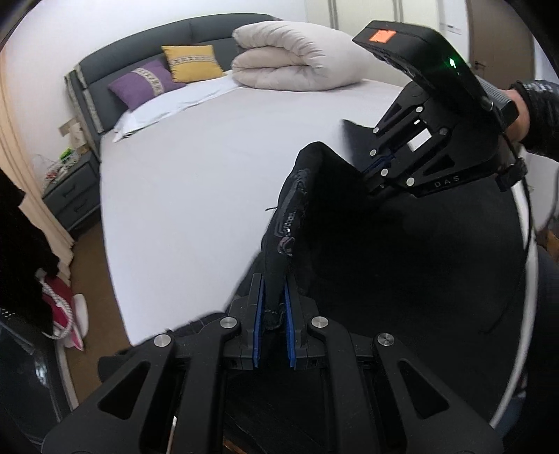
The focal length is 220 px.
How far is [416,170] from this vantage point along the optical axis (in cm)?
14.4

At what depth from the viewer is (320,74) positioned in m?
0.878

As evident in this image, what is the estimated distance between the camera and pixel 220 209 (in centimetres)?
36.6

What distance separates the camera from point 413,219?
0.615 ft

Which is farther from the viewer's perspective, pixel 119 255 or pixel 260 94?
pixel 260 94

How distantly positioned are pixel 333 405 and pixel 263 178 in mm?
401

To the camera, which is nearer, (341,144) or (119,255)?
(119,255)

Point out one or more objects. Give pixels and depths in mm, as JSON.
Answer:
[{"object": "black pants", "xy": [402, 251], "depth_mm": 170}, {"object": "white bed", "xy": [210, 168], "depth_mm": 477}]

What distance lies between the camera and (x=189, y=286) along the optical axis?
0.865 feet

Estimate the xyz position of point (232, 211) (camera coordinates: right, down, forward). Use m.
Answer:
(-0.069, -0.022, 0.357)

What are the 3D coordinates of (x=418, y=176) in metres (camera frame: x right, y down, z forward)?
(0.111, -0.037, 0.137)

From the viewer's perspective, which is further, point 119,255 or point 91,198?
point 91,198

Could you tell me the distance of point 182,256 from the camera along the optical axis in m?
0.300

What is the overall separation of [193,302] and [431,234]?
0.934 feet

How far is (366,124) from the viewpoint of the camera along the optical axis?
0.590 m

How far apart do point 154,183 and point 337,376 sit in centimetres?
54.1

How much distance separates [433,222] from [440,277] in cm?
6.4

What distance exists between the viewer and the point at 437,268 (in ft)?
0.511
